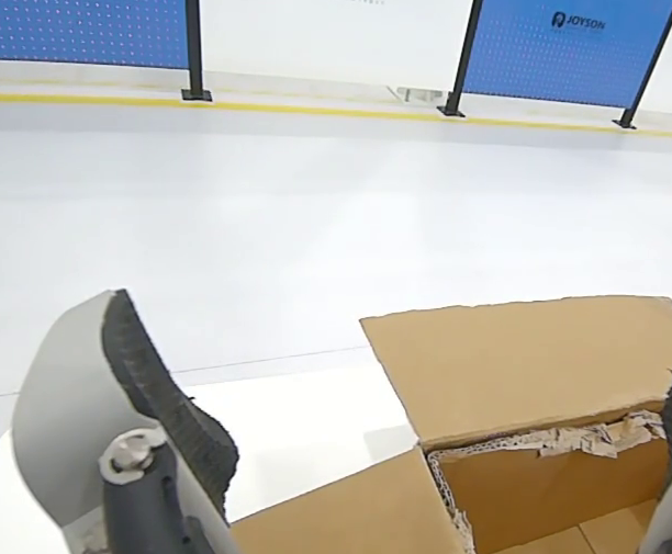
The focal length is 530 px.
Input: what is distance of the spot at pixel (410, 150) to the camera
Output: The spot at pixel (410, 150) sits about 2.65m away.
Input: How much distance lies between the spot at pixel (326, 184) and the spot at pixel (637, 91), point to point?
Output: Straight line: 2.50m.
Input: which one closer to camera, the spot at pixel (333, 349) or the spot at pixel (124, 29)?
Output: The spot at pixel (333, 349) is nearer.
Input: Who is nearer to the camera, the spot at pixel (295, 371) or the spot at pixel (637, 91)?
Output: That would be the spot at pixel (295, 371).
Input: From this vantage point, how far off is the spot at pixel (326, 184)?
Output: 2.22m or so.
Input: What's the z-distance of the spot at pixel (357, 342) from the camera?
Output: Maybe 1.47m.
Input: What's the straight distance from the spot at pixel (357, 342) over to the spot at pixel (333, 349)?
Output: Approximately 0.07m.
